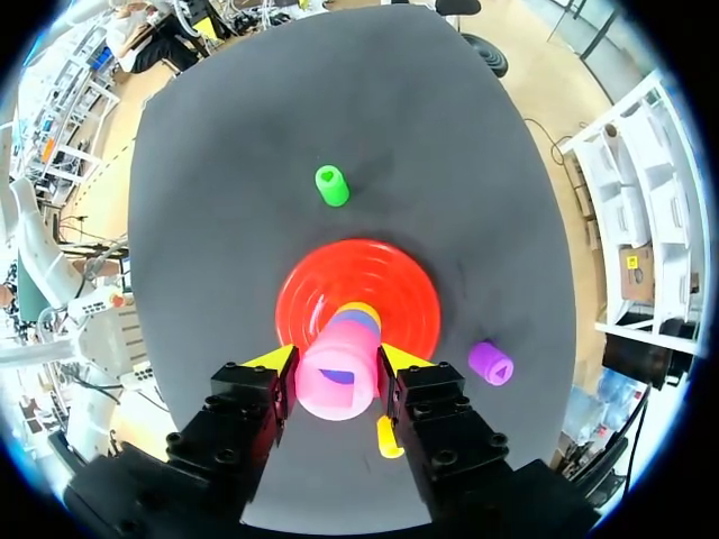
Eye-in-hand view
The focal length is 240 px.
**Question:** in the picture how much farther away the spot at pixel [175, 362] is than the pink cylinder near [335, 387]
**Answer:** Around 193 mm, I think.

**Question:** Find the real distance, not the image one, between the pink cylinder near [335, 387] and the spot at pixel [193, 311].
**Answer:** 278 mm or so.

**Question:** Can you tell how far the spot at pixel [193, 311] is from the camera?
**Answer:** Depth: 270 mm.

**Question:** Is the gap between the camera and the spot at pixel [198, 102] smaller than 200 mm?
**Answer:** No

